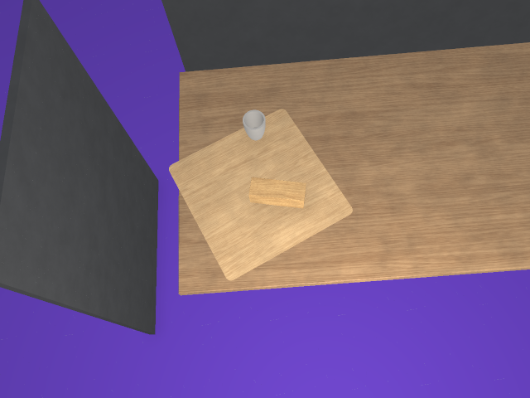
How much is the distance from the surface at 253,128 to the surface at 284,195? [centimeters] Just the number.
23.0
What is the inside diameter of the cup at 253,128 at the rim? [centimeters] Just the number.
4.9
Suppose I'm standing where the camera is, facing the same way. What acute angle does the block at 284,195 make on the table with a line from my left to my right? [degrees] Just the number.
8
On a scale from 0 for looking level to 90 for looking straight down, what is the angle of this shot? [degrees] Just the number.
68
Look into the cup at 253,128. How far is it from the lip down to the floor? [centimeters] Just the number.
6.6
